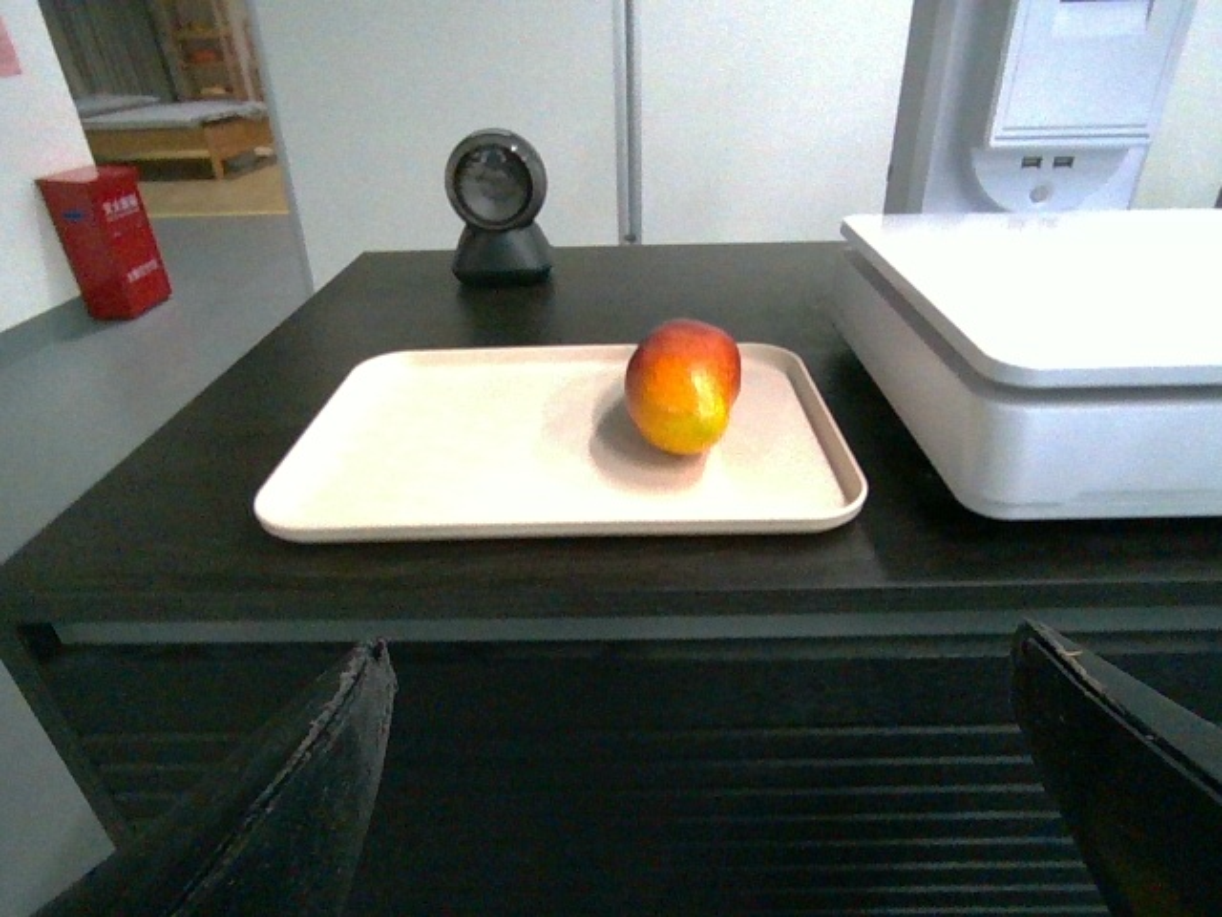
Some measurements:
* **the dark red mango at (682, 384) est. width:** 6 centimetres
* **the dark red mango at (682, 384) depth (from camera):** 40 centimetres
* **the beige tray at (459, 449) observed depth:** 44 centimetres
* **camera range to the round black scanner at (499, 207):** 71 centimetres
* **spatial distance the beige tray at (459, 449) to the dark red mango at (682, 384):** 14 centimetres
